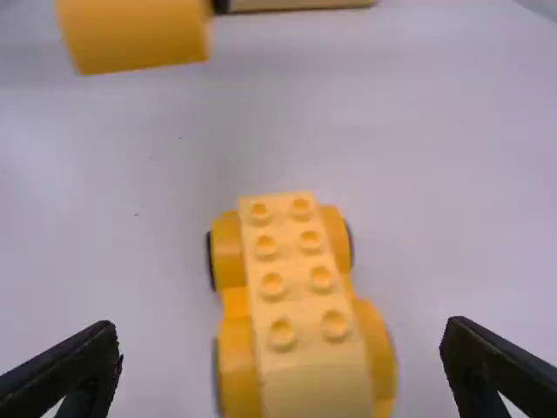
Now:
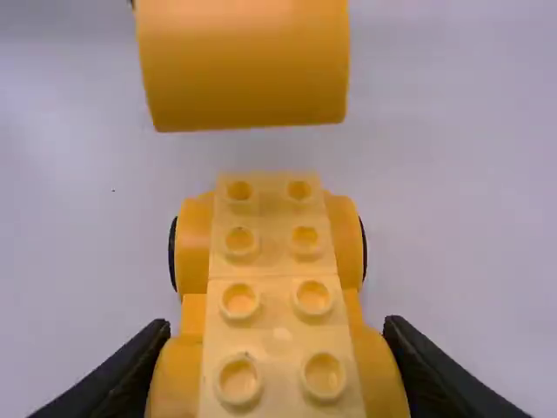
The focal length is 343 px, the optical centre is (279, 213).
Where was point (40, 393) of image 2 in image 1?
hidden
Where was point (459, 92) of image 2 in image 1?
[410, 113]
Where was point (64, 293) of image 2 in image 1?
[112, 301]
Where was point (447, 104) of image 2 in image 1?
[401, 125]
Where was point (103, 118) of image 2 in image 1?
[114, 156]
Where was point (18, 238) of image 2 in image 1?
[64, 262]
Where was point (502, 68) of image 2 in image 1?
[443, 90]
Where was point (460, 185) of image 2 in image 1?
[414, 191]
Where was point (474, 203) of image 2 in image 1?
[425, 205]
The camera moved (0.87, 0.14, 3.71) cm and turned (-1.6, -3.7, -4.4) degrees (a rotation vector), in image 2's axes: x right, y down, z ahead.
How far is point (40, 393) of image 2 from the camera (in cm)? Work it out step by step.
In image 1: hidden, so can't triangulate
Depth by eye ≈ 9.9 cm
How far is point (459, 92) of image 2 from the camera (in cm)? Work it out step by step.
In image 1: (410, 113)
Lens distortion: small
Corrected for the turn = (410, 113) rotated by (1.6, 3.7, 4.4) degrees = (445, 111)
Disparity in y = 111 − 92 = 19 px
Pixels from centre = 111 − 213 = -102 px
Depth = (focal length × move down − pixels from centre × move ahead) / disparity = (343 × 0.14 − (-102) × 3.71) / 19 = (48.02 − (-378.42)) / 19 = 426.44 / 19 = 22.4 cm
